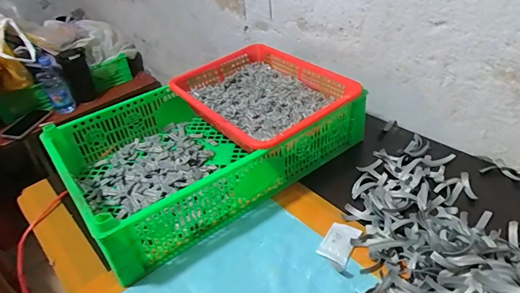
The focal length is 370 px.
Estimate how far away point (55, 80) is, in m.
1.257
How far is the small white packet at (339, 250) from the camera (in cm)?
50.1
